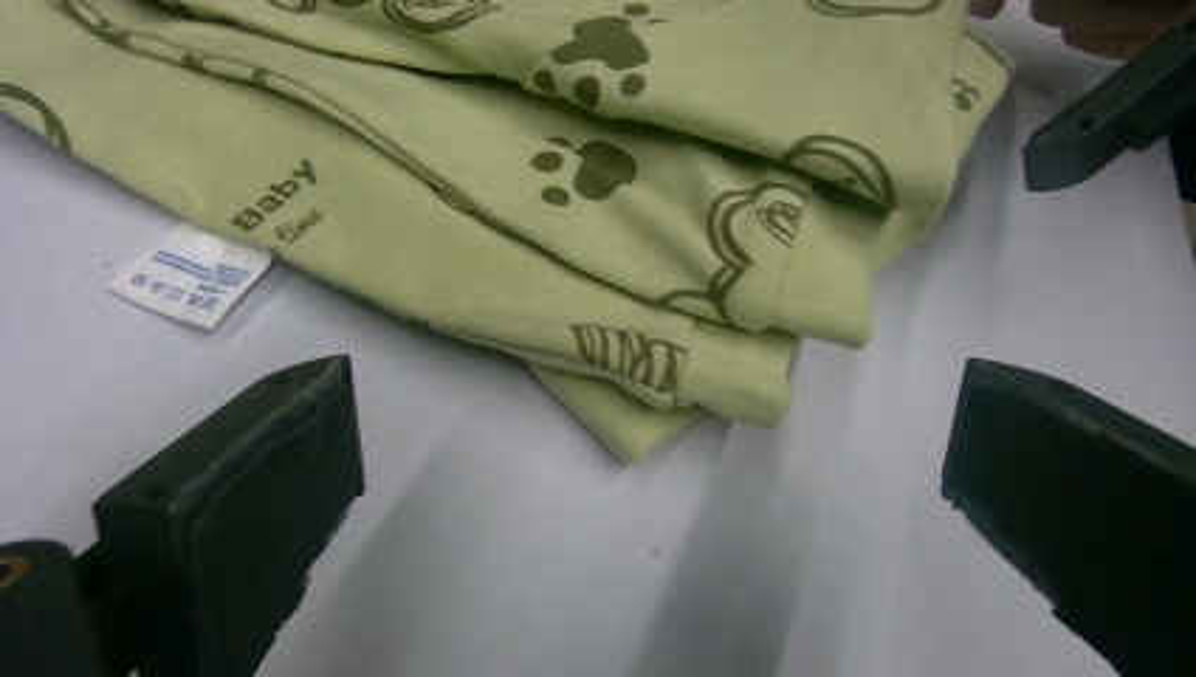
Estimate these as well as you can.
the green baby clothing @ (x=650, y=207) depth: 139 mm
